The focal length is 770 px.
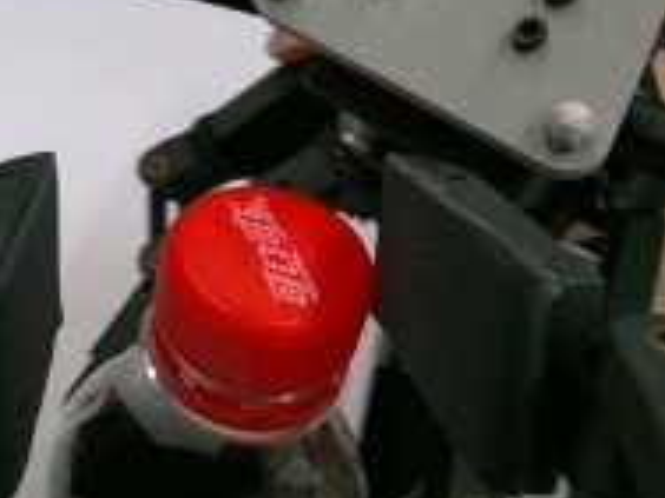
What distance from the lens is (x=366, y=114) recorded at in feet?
0.422

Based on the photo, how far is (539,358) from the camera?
80 mm

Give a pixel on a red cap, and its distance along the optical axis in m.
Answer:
[259,298], 0.104 m

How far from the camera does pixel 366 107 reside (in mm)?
128

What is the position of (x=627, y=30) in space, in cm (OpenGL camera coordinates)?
(3.6, 2.7, -10.3)

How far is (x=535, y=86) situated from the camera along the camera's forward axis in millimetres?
104

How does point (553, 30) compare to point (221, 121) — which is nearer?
point (553, 30)

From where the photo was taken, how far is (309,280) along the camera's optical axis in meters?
0.109

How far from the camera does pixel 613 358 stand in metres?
0.074

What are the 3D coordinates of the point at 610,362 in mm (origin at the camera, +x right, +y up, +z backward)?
(23, -10, -74)

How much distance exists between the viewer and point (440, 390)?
96 mm

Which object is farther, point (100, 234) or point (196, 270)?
point (100, 234)

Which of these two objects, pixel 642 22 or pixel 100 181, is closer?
pixel 642 22

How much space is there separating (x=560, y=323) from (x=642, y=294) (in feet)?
0.253

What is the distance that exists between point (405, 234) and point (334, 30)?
0.031 metres

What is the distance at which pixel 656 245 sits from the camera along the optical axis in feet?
0.499

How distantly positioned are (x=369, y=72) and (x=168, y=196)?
0.271 ft
